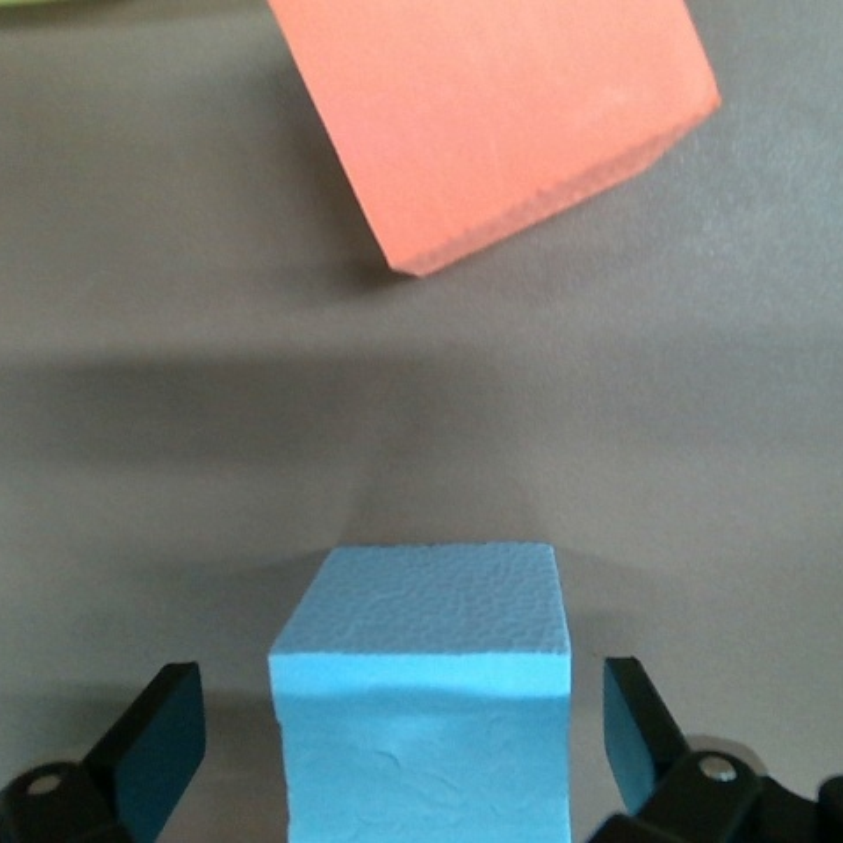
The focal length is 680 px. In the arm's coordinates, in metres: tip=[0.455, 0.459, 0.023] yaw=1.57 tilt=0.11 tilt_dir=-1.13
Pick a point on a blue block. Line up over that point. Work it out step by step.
Blue block: pixel (418, 662)
Going straight down, the gripper lands at: (403, 671)
Offset right in the picture ≈ 0.009 m
Offset up in the picture ≈ 0.022 m
Picture right, in the arm's axes = (cos(yaw), sin(yaw)) = (cos(1.57), sin(1.57)) = (0.001, 1.000)
Picture up, in the arm's axes = (-sin(yaw), cos(yaw)) = (-1.000, 0.001)
Move = offset right × picture right + offset up × picture up = 0.009 × (0.001, 1.000) + 0.022 × (-1.000, 0.001) = (-0.022, 0.009) m
Target = tip + move = (0.455, 0.459) + (-0.022, 0.009) = (0.433, 0.468) m
Distance to move = √((-0.022)² + 0.009²) = 0.024 m
Lined up already (within 0.02 m)? 0.024 ≥ 0.02, so no
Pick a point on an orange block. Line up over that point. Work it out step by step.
Orange block: pixel (476, 115)
Going straight down, the gripper lands at: (403, 671)
Offset right in the picture ≈ 0.021 m
Offset up in the picture ≈ 0.117 m
Picture right, in the arm's axes = (cos(yaw), sin(yaw)) = (cos(1.57), sin(1.57)) = (0.001, 1.000)
Picture up, in the arm's axes = (-sin(yaw), cos(yaw)) = (-1.000, 0.001)
Move = offset right × picture right + offset up × picture up = 0.021 × (0.001, 1.000) + 0.117 × (-1.000, 0.001) = (-0.117, 0.021) m
Target = tip + move = (0.455, 0.459) + (-0.117, 0.021) = (0.338, 0.480) m
Distance to move = √((-0.117)² + 0.021²) = 0.119 m
Lined up already (within 0.02 m)? 0.119 ≥ 0.02, so no
